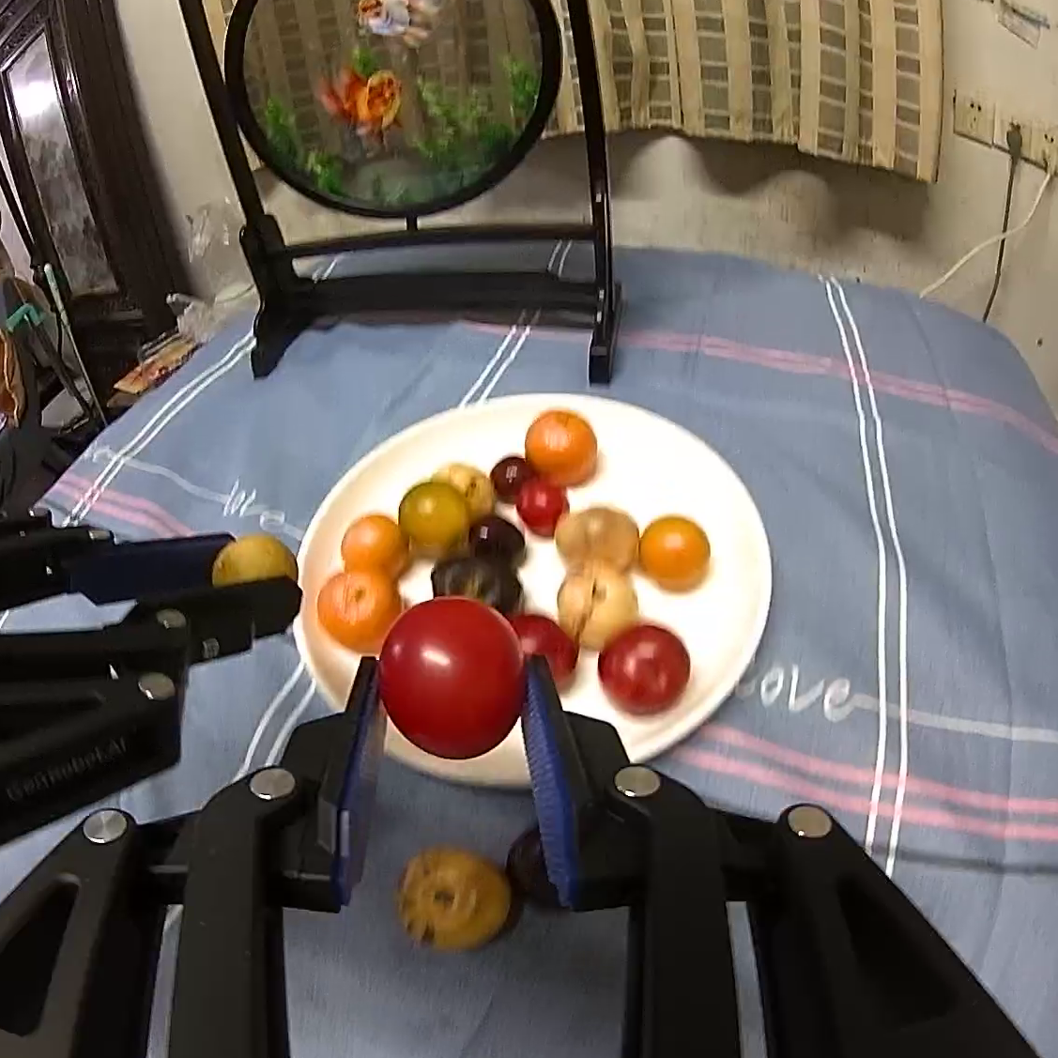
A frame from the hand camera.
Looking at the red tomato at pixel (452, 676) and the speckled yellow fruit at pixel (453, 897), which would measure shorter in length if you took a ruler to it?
the red tomato
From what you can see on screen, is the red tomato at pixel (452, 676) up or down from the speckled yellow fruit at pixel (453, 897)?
up
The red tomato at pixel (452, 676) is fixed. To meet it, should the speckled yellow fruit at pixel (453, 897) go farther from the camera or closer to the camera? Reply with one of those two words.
closer
